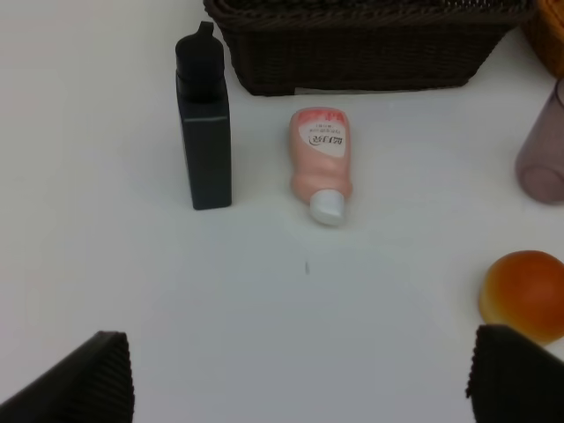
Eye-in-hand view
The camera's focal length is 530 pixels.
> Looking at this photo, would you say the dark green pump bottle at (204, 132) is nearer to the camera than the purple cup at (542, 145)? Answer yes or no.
Yes
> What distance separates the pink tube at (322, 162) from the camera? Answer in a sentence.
The range from the camera to the pink tube at (322, 162) is 44.5 cm.
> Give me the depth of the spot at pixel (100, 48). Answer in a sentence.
The spot at pixel (100, 48) lies at roughly 55.1 cm from the camera.
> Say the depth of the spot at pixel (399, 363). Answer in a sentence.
The estimated depth of the spot at pixel (399, 363) from the camera is 38.2 cm.
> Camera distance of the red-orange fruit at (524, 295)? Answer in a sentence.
The depth of the red-orange fruit at (524, 295) is 36.2 cm.
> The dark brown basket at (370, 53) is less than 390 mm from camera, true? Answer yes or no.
No
